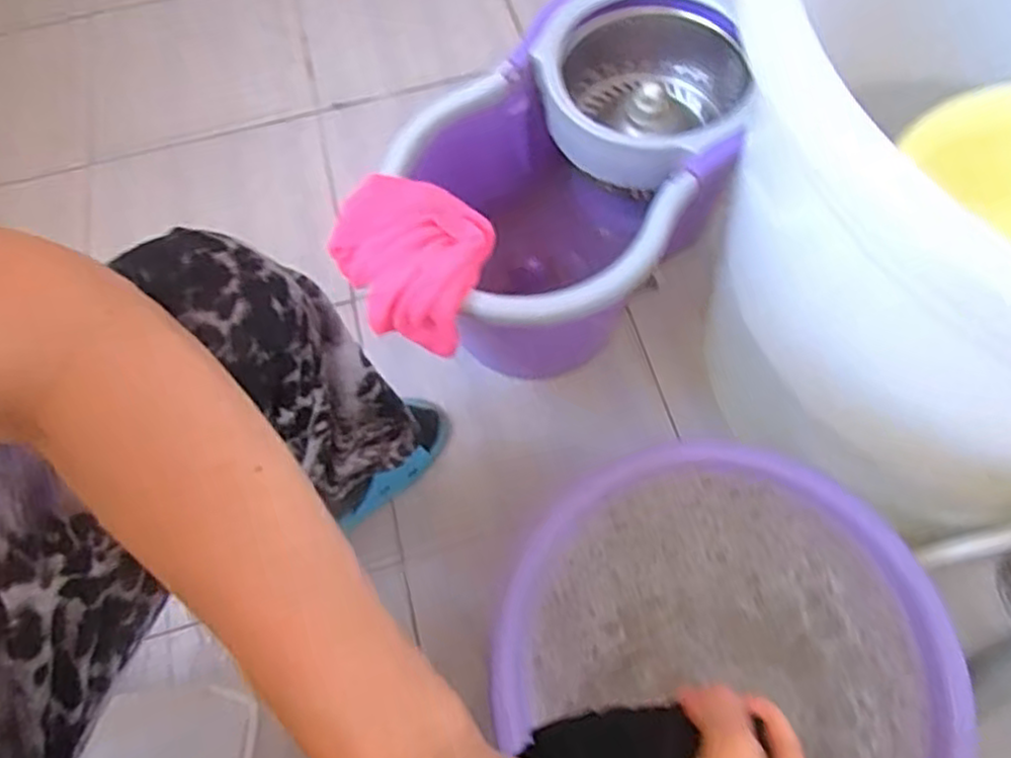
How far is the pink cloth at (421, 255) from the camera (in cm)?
59.3
